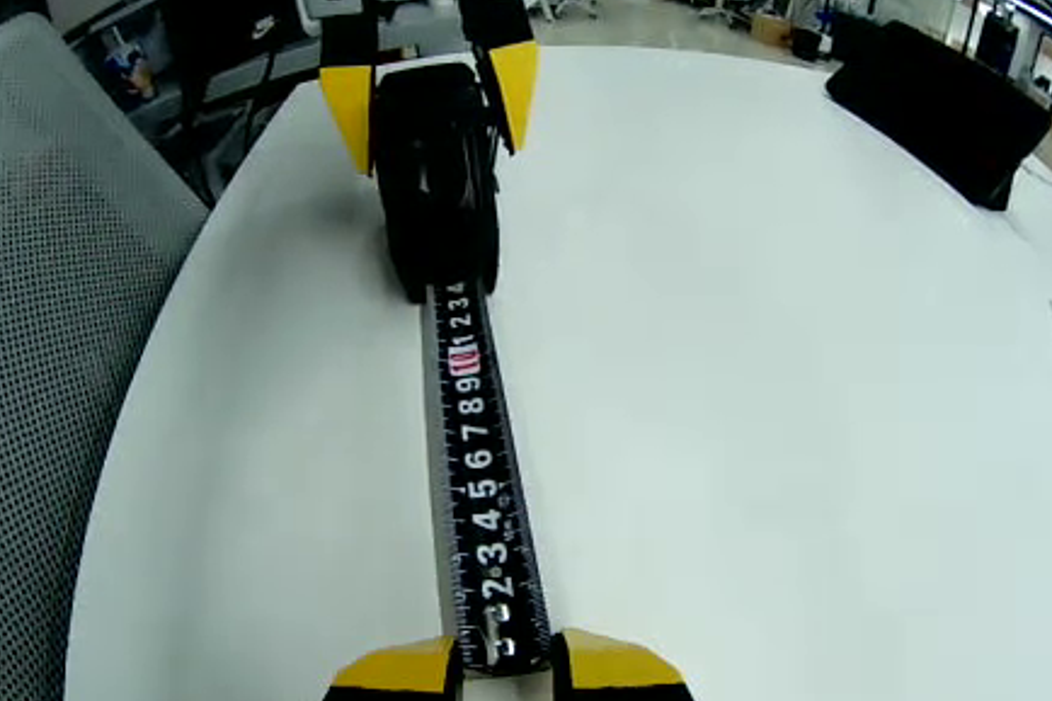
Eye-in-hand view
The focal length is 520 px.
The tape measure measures 0.9 inches across.
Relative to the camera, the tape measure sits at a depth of 5.5 inches.
